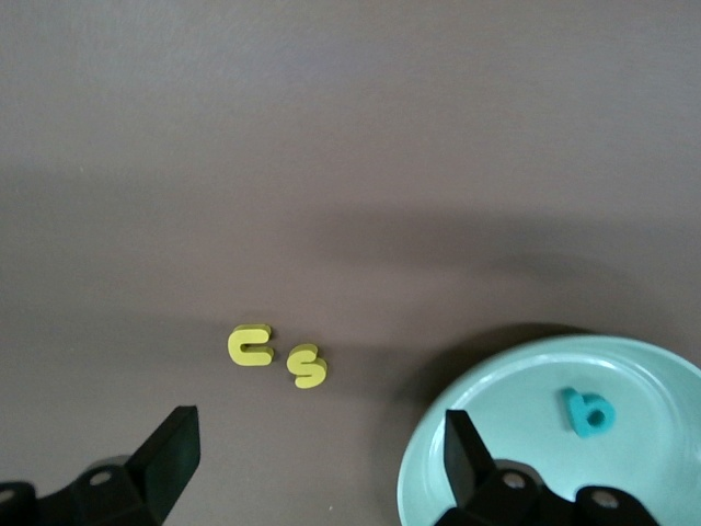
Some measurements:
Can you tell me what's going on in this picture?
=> Two yellow letter-shaped pieces lie on a plain greyish surface, and a turquoise letter-shaped piece sits on a pale aqua plate at the lower right. Two black gripper fingers reach in from the bottom of the view, one of them over the plate.
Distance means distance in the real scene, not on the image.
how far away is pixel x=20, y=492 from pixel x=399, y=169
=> approximately 18.9 cm
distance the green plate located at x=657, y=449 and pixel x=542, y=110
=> approximately 22.1 cm
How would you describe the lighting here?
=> Rather dim, with soft shadows
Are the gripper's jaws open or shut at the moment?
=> The gripper is open, with a wide gap between its two black fingers.
